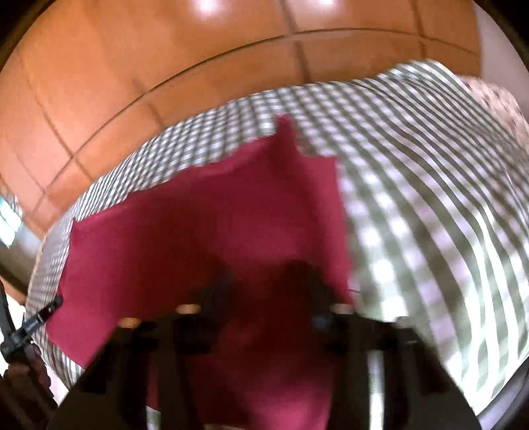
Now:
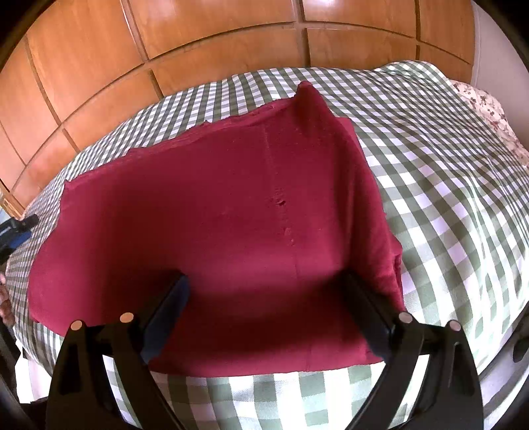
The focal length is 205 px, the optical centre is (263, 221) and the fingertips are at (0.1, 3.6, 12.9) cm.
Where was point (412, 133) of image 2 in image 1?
[415, 157]
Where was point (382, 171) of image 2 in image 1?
[366, 220]
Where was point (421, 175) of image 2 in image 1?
[416, 220]
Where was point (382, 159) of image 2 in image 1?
[370, 202]
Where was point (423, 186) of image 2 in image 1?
[417, 236]
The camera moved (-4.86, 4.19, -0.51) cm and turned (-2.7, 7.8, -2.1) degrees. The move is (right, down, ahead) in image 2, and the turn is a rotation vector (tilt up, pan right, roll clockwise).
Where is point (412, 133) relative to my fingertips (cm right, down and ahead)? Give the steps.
Match in image 1: (415, 157)
Lens distortion: too large to triangulate
Estimated depth ~ 19.8 cm
Right of the camera ~ 19.8 cm
Down from the camera ~ -11.7 cm
From the fingertips = (right, down, depth) - fingertips = (19.8, -11.7, 19.8) - (0.1, 3.6, 12.9) = (19.7, -15.3, 6.9) cm
Between the fingers? no
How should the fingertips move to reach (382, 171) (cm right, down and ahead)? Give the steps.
Match in image 1: (366, 220)
Lens distortion: too large to triangulate
Estimated depth ~ 16.3 cm
Right of the camera ~ 11.1 cm
Down from the camera ~ -4.7 cm
From the fingertips = (right, down, depth) - fingertips = (11.1, -4.7, 16.3) - (0.1, 3.6, 12.9) = (11.0, -8.3, 3.4) cm
Between the fingers? no
